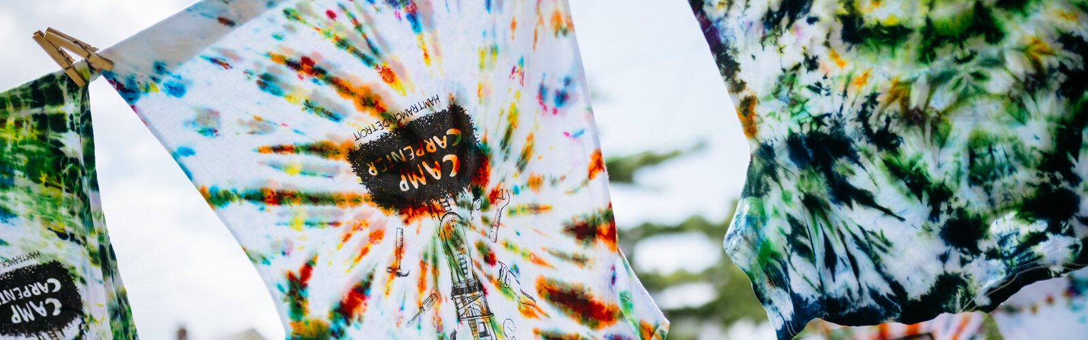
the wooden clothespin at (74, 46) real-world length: 0.075 m
